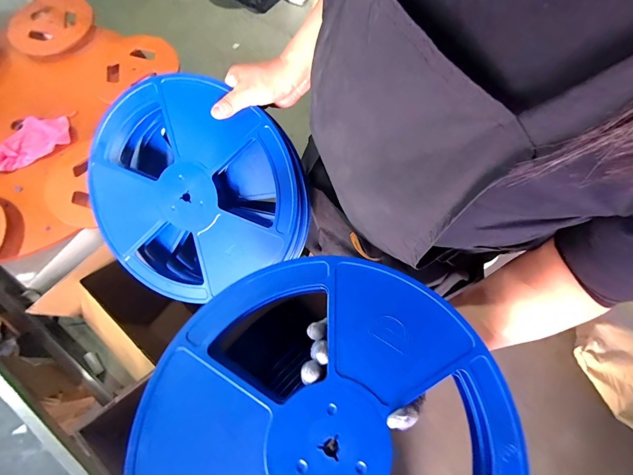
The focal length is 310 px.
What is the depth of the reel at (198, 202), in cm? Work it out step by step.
Endpoints: (198, 74), (198, 304)
Physical size ≈ 34.9 cm
Size in pixels = 304 − 74 = 230 px
Depth = focal length × physical size / size in pixels = 310 × 34.9 / 230 = 47.0 cm
